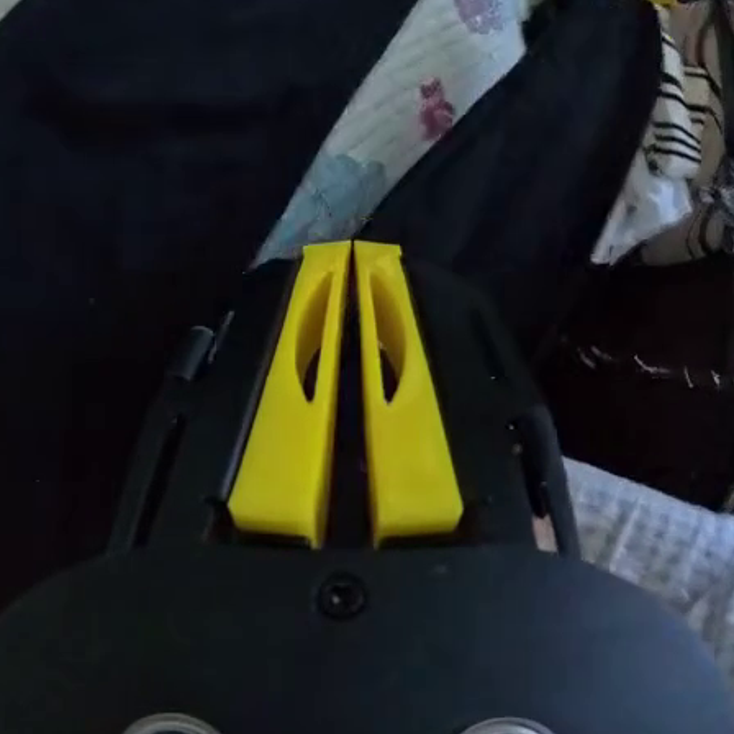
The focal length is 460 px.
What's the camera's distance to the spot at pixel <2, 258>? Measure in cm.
11.8 cm
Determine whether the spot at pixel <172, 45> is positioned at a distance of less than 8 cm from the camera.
no
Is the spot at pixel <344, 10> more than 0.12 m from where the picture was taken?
yes
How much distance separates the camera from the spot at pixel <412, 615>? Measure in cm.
5.4 cm
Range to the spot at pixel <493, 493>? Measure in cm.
7.1 cm
